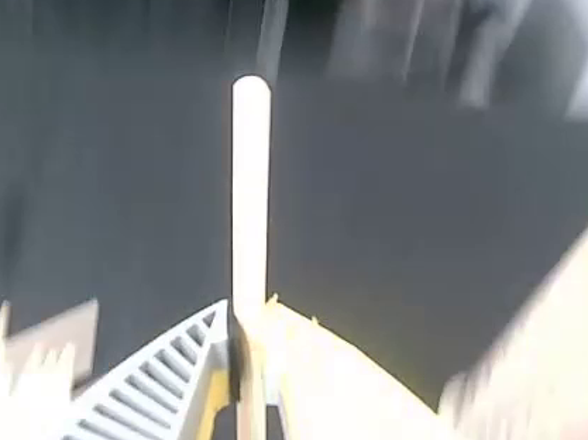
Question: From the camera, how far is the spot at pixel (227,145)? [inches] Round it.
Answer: 15

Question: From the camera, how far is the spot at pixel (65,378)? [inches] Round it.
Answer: 11

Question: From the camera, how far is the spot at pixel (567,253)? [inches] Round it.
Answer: 15

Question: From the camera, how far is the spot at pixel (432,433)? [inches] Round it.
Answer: 4

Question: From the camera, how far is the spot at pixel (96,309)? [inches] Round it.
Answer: 12

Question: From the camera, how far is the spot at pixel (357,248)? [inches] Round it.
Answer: 14

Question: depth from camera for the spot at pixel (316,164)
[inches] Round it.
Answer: 15

